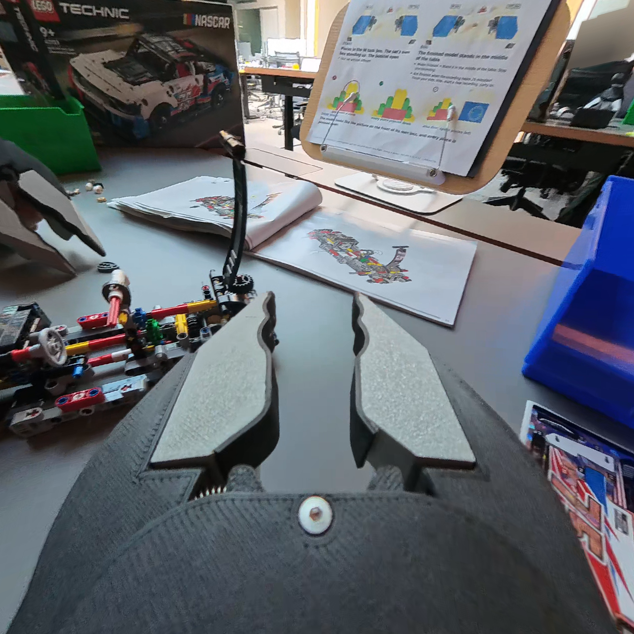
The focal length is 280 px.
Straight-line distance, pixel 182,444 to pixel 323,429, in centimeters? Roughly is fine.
approximately 13 centimeters

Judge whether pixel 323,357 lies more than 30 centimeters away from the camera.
no

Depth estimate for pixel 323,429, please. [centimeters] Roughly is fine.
approximately 19 centimeters

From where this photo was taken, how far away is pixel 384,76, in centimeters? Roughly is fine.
approximately 44 centimeters

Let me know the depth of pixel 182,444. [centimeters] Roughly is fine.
approximately 6 centimeters

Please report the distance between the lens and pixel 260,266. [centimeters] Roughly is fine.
approximately 34 centimeters

